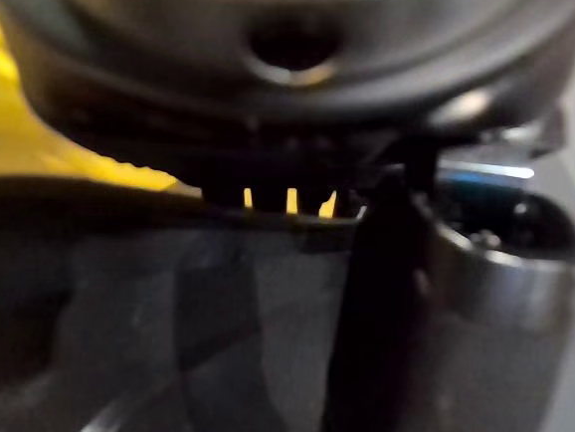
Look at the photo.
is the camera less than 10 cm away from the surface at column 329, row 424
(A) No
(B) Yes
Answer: B
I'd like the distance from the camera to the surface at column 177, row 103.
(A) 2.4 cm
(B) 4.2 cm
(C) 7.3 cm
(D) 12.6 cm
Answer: B
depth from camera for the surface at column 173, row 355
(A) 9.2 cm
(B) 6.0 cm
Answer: B
